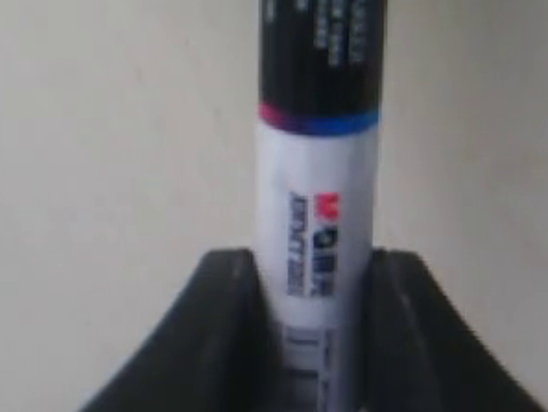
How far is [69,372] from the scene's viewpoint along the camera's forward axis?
0.235 metres

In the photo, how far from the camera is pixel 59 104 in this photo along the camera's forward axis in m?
0.192

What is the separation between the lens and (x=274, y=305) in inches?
4.35

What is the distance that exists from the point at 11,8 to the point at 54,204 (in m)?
0.046

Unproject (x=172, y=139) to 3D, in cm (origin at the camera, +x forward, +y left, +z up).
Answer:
(18.4, 2.1, 1.3)

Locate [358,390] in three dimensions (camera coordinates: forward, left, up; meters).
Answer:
(0.117, -0.011, -0.023)

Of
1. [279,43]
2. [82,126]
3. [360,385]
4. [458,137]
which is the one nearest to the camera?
[279,43]

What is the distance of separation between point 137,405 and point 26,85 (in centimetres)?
12.4

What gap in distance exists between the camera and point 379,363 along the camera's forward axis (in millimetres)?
102

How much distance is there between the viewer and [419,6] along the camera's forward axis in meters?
0.148

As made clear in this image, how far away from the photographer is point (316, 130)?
0.323 ft

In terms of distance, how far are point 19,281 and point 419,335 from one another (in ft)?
0.496

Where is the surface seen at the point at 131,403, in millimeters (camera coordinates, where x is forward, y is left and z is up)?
(83, 12, -17)

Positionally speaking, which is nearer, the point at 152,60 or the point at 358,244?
the point at 358,244

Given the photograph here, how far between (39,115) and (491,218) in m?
0.097

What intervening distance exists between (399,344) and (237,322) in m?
0.017

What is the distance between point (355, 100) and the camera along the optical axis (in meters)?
0.098

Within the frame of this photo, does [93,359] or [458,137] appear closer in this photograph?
[458,137]

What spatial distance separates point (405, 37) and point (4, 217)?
0.363ft

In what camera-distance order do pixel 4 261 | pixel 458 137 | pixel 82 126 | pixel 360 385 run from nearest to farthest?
pixel 360 385, pixel 458 137, pixel 82 126, pixel 4 261

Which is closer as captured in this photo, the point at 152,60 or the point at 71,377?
the point at 152,60

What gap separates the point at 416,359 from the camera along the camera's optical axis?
91mm

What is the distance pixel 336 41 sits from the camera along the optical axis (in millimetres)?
94
